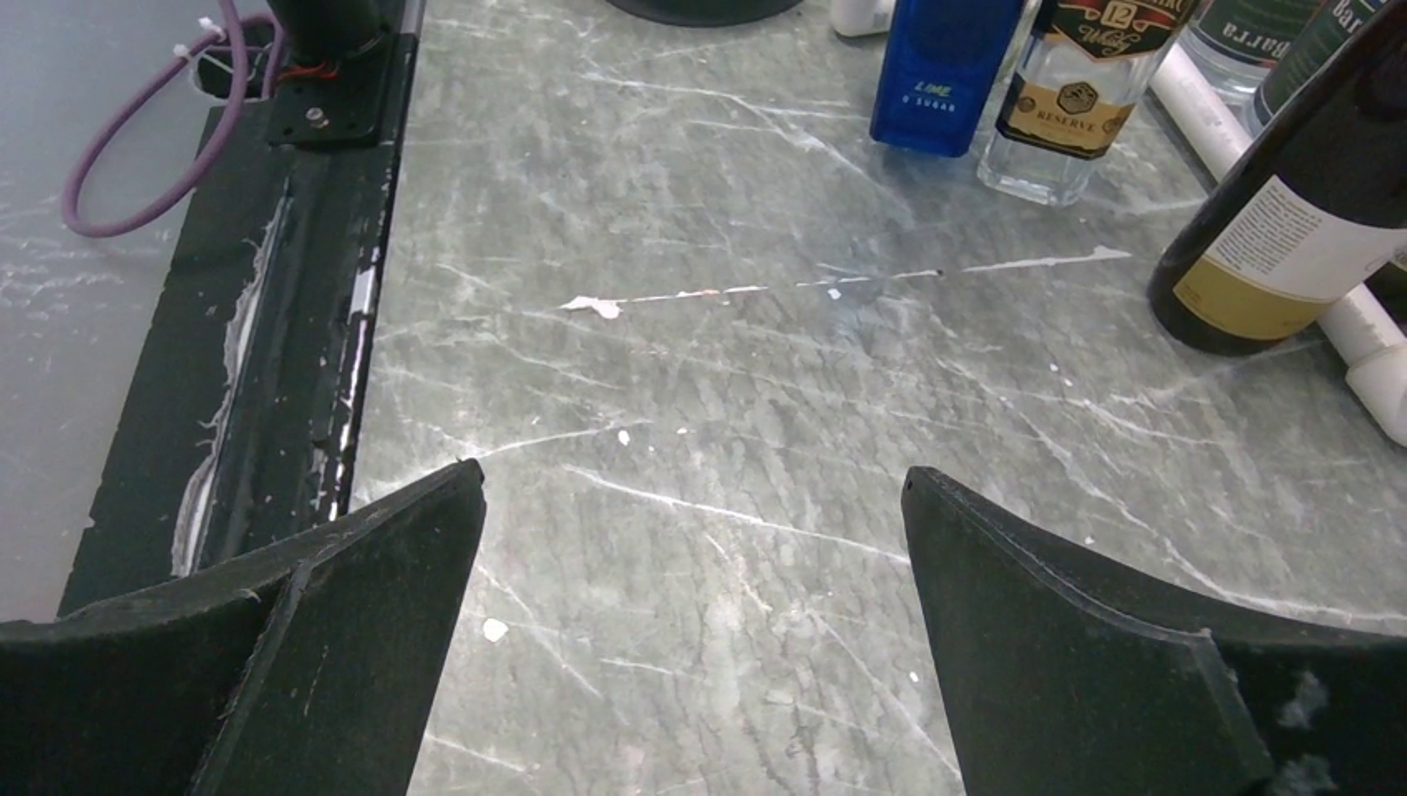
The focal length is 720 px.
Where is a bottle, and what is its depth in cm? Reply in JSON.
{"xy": [1100, 40], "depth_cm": 34.1}
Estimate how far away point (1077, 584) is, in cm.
8.5
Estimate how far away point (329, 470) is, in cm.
35.2
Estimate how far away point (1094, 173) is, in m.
0.448
